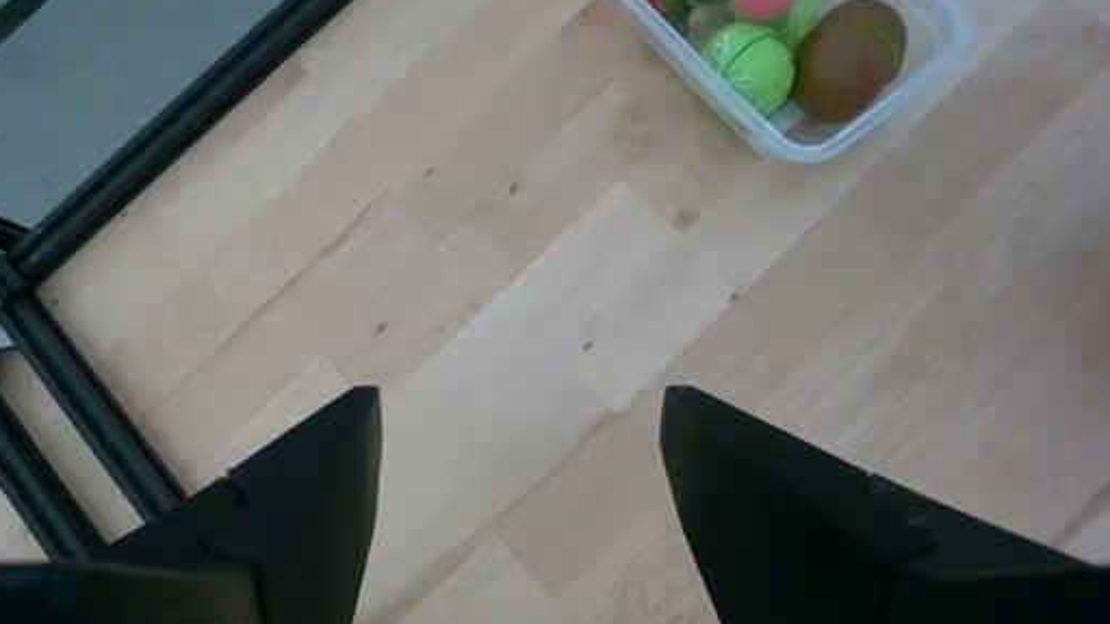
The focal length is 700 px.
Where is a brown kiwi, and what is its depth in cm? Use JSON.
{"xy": [850, 53], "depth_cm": 35.2}
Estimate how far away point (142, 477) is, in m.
0.387
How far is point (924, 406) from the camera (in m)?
0.362
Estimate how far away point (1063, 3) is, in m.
0.392
